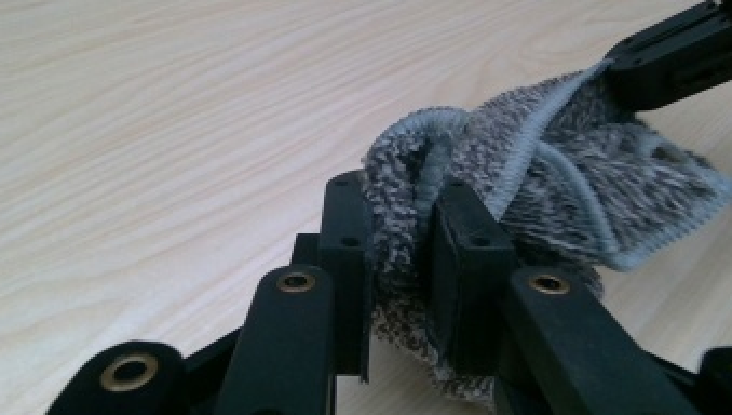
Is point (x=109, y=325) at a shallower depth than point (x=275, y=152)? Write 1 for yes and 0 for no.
1
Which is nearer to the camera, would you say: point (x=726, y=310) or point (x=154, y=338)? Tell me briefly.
Point (x=154, y=338) is nearer.
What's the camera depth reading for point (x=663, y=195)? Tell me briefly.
Point (x=663, y=195) sits about 11.3 centimeters away.
